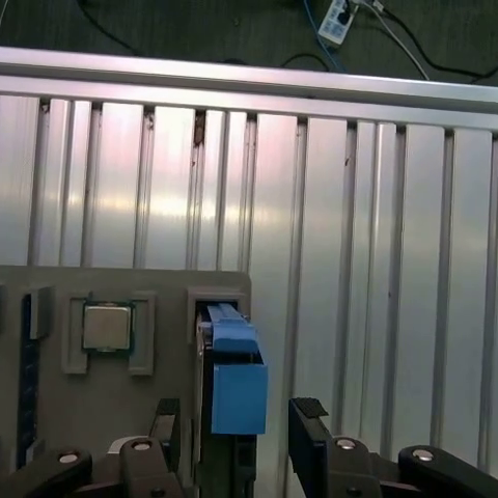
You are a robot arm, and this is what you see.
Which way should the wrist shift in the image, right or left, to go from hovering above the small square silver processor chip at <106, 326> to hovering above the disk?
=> right
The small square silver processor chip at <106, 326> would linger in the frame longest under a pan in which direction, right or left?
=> left
